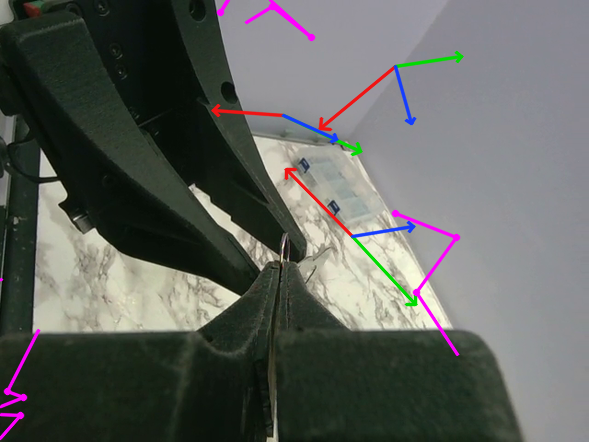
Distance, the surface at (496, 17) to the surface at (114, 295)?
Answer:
81.6 centimetres
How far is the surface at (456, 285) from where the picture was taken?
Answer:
75.2 centimetres
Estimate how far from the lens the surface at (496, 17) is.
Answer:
68.0 centimetres
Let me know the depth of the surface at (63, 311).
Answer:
43.2 centimetres
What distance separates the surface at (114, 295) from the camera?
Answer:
47.1 centimetres
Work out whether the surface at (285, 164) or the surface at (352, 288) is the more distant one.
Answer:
The surface at (285, 164)
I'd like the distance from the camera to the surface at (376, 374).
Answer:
3.0 centimetres
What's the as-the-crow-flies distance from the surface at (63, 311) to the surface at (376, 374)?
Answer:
50.3 centimetres
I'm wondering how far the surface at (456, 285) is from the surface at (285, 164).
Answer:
44.7 centimetres
